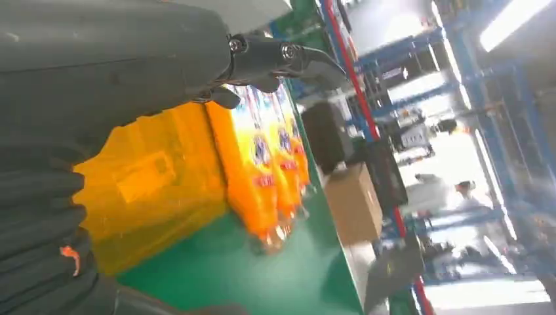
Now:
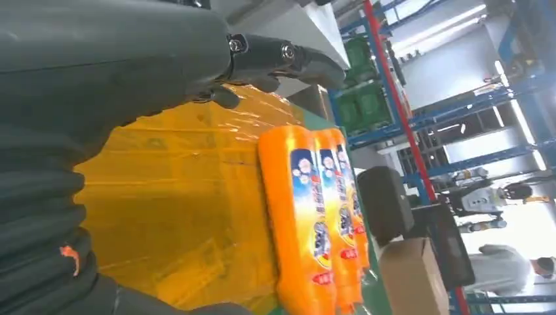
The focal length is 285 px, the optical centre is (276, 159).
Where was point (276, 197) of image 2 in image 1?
[218, 118]
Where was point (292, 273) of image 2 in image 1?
[238, 180]
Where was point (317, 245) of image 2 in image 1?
[257, 155]
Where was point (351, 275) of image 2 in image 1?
[290, 183]
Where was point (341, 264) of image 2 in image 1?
[281, 174]
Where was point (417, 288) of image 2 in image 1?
[355, 203]
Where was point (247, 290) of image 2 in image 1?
[200, 195]
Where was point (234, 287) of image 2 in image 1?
[187, 192]
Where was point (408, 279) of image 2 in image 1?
[347, 197]
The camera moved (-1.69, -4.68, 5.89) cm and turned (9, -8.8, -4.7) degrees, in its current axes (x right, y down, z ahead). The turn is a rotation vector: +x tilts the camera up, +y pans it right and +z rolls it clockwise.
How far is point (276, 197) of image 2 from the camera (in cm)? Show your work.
Same point in image 1: (218, 118)
Lens distortion: small
With the camera's turn undone = (218, 118) rotated by (-9, 8.8, 4.7) degrees = (265, 161)
Parallax in y = 161 − 197 = -36 px
Pixels from centre = 161 − 159 = 2 px
Depth = (focal length × move down − pixels from centre × move ahead) / parallax = (285 × (-4.68) − 2 × 5.89) / (-36) = (-1333.8 − 11.78) / (-36) = -1345.58 / (-36) = 37.4 cm
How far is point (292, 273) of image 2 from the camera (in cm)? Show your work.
Same point in image 1: (238, 180)
Lens distortion: small
With the camera's turn undone = (238, 180) rotated by (-9, 8.8, 4.7) degrees = (278, 224)
Parallax in y = 224 − 273 = -49 px
Pixels from centre = 224 − 159 = 65 px
Depth = (focal length × move down − pixels from centre × move ahead) / parallax = (285 × (-4.68) − 65 × 5.89) / (-49) = (-1333.8 − 382.85) / (-49) = -1716.65 / (-49) = 35.0 cm
